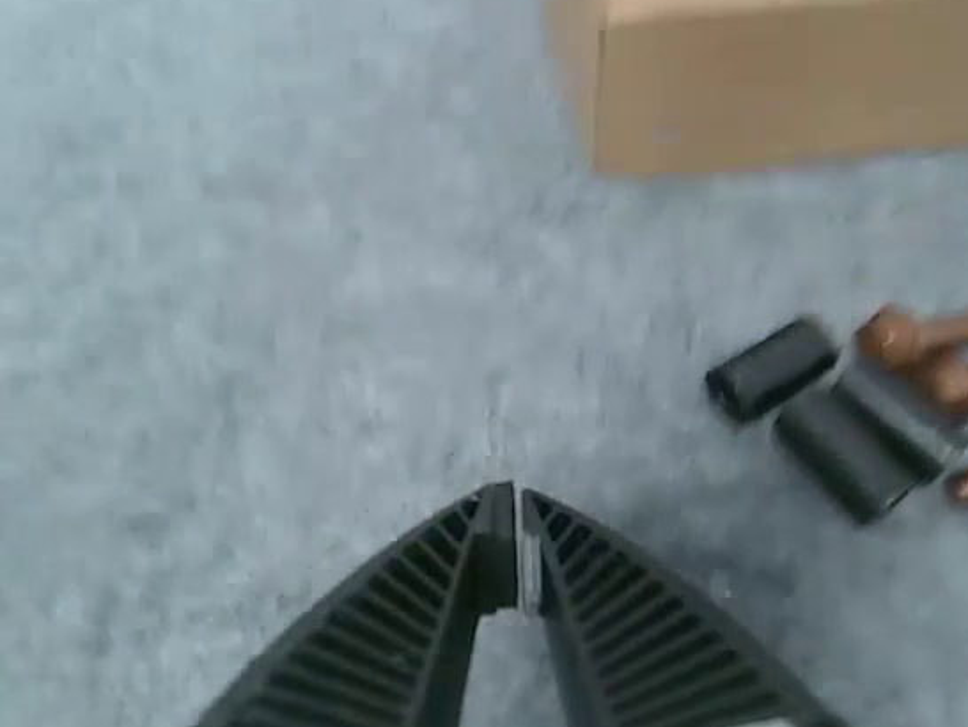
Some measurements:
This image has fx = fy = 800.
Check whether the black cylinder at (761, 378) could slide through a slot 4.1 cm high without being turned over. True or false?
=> True.
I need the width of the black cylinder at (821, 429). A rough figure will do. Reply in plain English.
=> A grasp on the black cylinder at (821, 429) requires a jaw opening of about 2 cm.
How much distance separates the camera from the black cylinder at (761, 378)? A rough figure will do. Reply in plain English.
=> The black cylinder at (761, 378) appears at a camera distance of 21 cm.
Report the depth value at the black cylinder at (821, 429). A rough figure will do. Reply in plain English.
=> From where the picture was taken, the black cylinder at (821, 429) is about 20 cm away.
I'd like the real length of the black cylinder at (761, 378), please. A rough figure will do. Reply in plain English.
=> The real-world length of the black cylinder at (761, 378) comes to approximately 3 cm.
